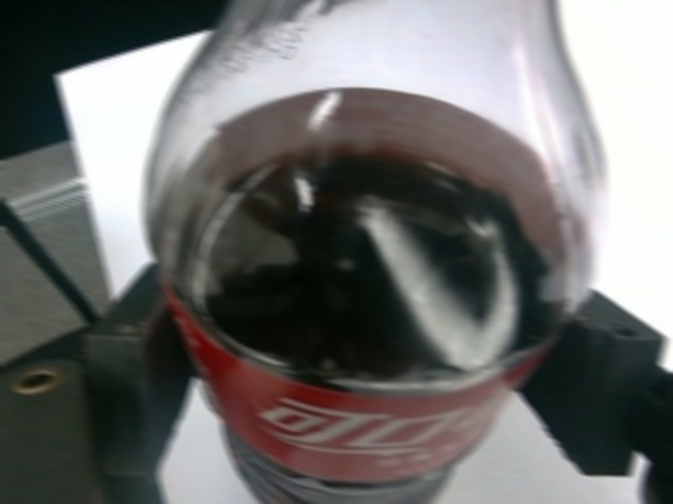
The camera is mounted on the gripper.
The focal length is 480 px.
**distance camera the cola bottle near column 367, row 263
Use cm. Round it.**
The distance between the camera and the cola bottle near column 367, row 263 comes out to 6 centimetres.

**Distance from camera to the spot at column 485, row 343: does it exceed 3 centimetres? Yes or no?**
Yes.

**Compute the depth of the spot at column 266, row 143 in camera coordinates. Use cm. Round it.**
The spot at column 266, row 143 appears at a camera distance of 6 centimetres.

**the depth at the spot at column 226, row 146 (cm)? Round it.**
From the lens, the spot at column 226, row 146 is about 6 centimetres away.

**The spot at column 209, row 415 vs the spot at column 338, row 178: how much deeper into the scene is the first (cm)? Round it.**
From the viewpoint, the spot at column 209, row 415 is farther than the spot at column 338, row 178 by approximately 14 centimetres.

